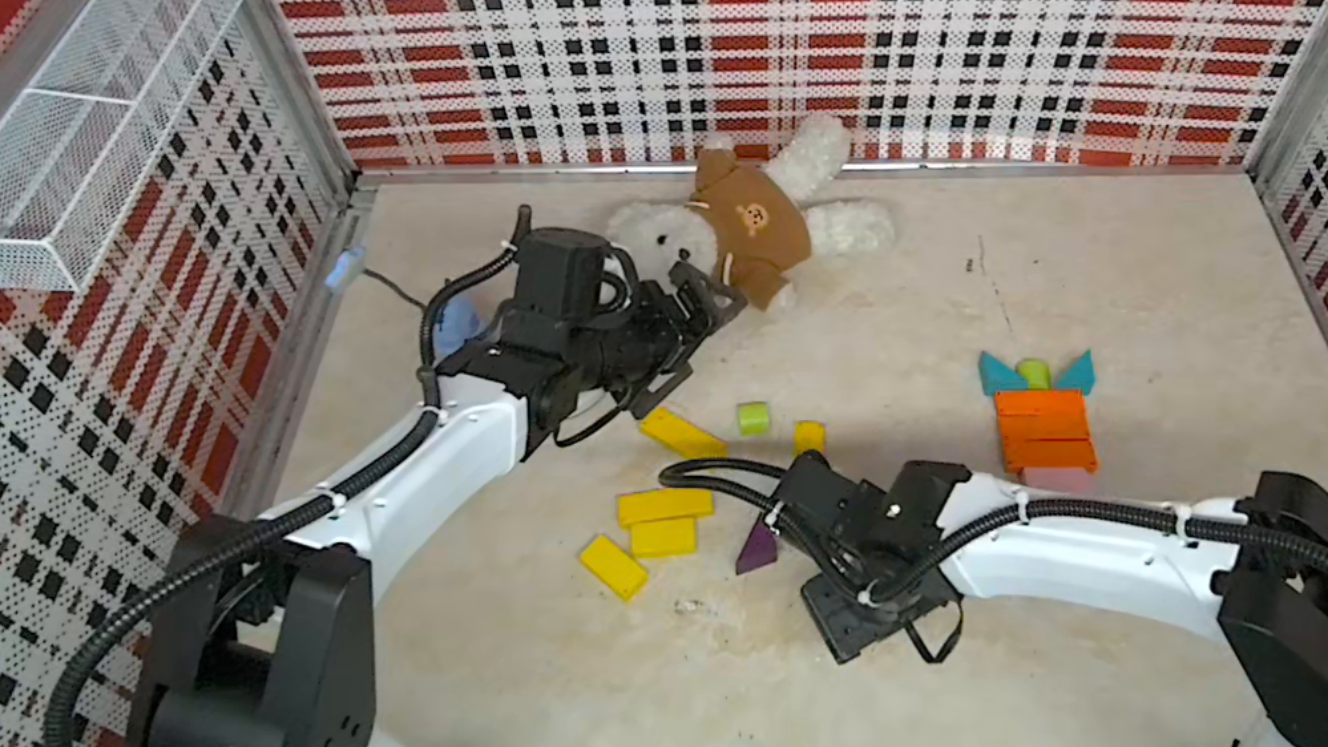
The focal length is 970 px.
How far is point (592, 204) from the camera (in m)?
1.21
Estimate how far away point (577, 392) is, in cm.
69.8
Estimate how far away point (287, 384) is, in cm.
107.0
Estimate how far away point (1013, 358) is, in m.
1.05
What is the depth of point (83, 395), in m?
0.81
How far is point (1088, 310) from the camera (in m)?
1.09
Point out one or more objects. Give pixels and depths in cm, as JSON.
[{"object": "teal triangle block", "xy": [996, 378], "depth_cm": 102.5}, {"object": "yellow short block", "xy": [652, 538], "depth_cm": 91.5}, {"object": "yellow small block", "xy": [616, 568], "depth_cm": 90.6}, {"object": "white wire mesh basket", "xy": [40, 210], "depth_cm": 69.3}]
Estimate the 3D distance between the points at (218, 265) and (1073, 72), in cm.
99.2
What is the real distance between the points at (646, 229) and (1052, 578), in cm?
63.2
